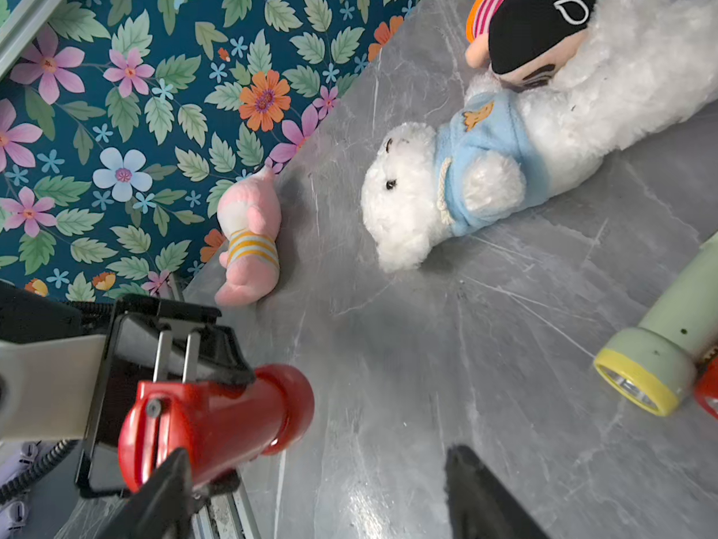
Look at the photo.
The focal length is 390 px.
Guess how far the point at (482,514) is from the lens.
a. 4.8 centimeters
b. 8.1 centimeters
b
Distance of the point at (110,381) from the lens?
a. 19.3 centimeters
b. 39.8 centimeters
a
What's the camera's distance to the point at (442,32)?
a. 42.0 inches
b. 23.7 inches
b
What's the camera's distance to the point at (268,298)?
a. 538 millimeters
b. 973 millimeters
a
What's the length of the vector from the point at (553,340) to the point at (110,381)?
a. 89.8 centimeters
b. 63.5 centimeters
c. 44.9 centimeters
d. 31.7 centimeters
d
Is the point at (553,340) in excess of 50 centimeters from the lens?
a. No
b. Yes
a
